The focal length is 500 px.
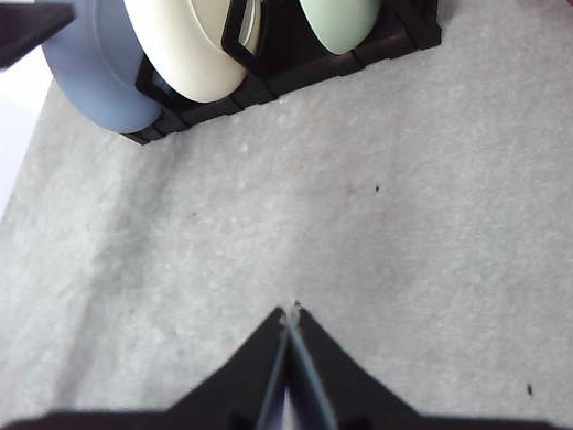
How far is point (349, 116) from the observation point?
0.41m

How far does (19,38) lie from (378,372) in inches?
13.50

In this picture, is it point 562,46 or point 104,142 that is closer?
point 562,46

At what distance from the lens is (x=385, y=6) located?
373 millimetres

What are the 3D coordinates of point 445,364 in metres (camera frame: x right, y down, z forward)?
(0.093, 0.088, 0.289)

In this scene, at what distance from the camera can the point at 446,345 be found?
0.29 metres

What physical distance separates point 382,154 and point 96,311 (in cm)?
38.4

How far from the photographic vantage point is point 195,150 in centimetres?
55.1

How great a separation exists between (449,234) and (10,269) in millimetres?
719

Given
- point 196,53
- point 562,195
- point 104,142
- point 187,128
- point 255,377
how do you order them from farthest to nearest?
point 104,142 → point 187,128 → point 196,53 → point 562,195 → point 255,377

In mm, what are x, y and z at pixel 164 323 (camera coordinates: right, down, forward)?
(-117, 105, 480)

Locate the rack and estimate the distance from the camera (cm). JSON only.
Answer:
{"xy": [299, 53], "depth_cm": 45.6}

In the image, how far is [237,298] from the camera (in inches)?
16.75

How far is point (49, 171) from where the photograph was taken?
827 mm

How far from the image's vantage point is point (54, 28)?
1.236ft

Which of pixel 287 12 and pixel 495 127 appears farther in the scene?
pixel 287 12

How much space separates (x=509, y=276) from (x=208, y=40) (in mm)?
295

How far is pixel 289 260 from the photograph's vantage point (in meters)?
0.40
